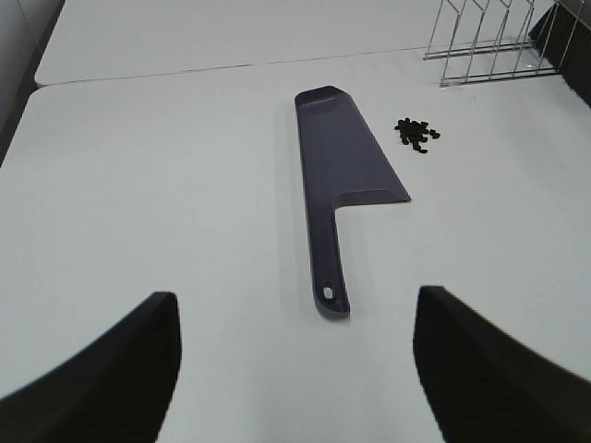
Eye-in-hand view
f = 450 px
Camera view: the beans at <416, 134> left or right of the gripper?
Right.
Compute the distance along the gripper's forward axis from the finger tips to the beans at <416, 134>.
419 mm.
